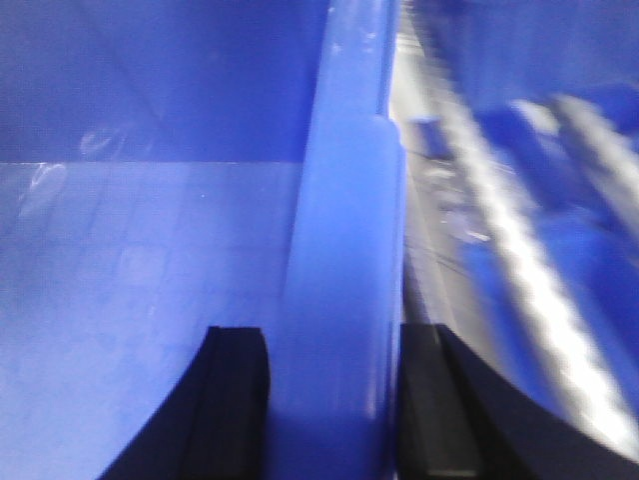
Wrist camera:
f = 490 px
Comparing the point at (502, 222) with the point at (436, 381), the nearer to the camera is the point at (436, 381).
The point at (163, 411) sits 83 millimetres from the camera.
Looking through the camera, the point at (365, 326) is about 105 millimetres away.
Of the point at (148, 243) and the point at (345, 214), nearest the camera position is the point at (345, 214).
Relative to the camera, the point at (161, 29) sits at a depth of 237 millimetres.
